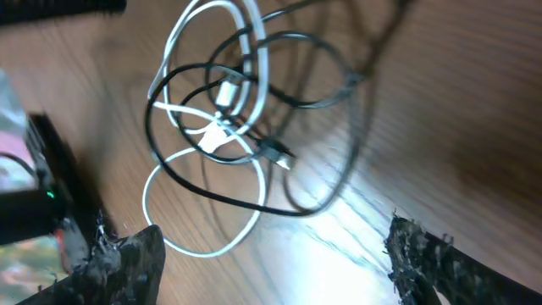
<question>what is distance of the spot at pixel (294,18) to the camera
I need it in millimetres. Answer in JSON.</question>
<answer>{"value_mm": 160}</answer>
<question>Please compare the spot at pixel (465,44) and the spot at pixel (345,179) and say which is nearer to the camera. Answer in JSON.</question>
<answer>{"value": "spot at pixel (465,44)"}</answer>
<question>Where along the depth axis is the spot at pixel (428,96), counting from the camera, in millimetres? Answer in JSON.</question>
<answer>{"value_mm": 121}</answer>
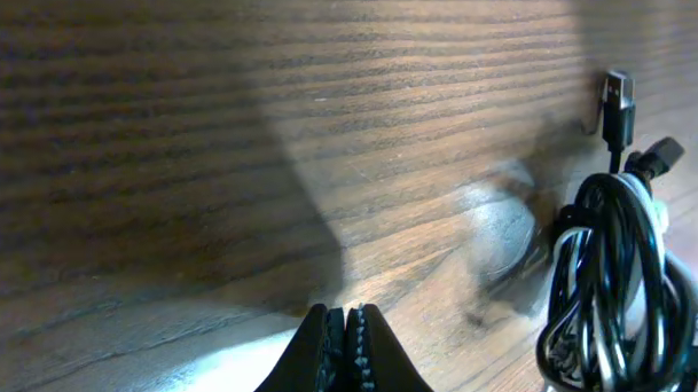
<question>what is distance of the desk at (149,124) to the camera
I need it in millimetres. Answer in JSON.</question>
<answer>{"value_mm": 63}</answer>
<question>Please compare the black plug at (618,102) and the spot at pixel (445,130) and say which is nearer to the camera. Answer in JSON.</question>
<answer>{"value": "spot at pixel (445,130)"}</answer>
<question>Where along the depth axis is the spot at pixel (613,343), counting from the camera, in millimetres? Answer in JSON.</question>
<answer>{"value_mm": 113}</answer>
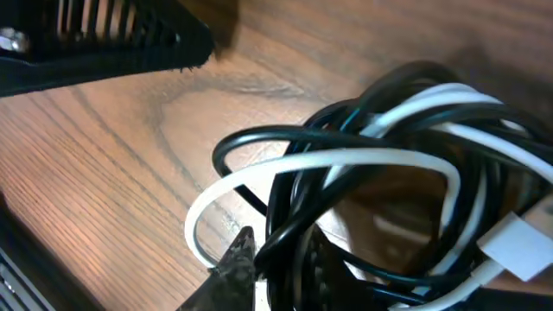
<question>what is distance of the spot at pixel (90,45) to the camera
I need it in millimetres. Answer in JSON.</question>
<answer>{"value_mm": 94}</answer>
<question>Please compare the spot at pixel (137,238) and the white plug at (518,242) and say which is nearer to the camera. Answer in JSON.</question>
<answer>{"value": "white plug at (518,242)"}</answer>
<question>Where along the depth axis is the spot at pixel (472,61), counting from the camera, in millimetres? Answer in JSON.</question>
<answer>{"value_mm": 90}</answer>
